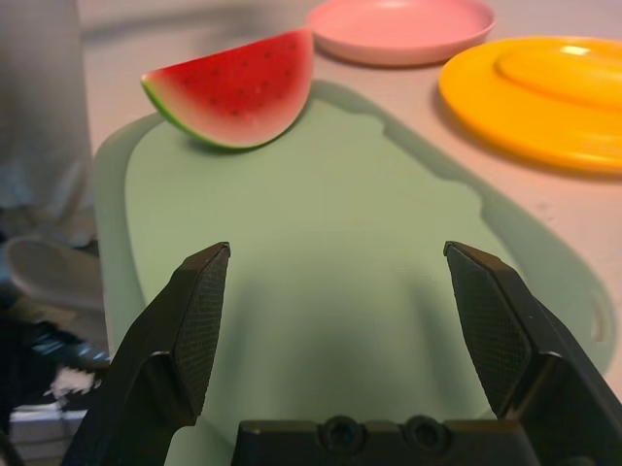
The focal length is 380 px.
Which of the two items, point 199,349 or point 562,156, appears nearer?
point 199,349

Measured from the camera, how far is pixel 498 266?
0.340 ft

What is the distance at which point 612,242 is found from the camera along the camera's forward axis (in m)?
0.185

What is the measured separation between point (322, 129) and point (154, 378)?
226mm

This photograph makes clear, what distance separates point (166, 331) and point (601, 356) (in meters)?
0.159

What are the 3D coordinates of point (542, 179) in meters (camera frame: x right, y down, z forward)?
(0.138, -0.031, 0.221)

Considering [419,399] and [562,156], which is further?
[562,156]

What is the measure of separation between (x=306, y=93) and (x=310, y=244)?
132 mm

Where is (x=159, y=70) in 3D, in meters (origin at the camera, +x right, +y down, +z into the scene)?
(-0.081, -0.090, 0.211)

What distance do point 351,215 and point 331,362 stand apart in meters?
0.086

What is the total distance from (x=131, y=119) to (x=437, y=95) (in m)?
0.248

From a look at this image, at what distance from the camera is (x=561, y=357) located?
0.075m

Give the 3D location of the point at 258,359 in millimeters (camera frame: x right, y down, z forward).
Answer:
(-20, 52, 157)

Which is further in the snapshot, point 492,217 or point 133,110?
point 133,110

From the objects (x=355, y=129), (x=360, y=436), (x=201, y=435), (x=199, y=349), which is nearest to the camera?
(x=360, y=436)

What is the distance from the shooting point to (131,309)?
0.588 feet

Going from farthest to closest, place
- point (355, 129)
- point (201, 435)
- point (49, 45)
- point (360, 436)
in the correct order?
point (49, 45)
point (355, 129)
point (201, 435)
point (360, 436)

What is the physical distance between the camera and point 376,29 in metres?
0.399

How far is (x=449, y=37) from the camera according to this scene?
14.67 inches

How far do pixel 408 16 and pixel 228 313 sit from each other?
39.4 centimetres

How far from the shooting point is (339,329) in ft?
0.537

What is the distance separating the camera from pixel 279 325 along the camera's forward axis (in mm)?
167

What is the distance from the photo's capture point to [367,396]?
14.3 cm
